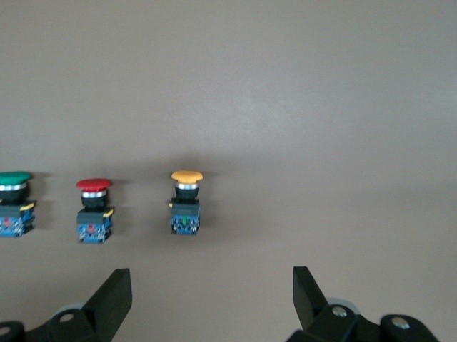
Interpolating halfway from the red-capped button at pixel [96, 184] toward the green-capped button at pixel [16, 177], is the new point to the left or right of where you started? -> Left.
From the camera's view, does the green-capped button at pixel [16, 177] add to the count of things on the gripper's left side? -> Yes.
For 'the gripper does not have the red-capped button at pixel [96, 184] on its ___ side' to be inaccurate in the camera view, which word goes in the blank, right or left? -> Left.
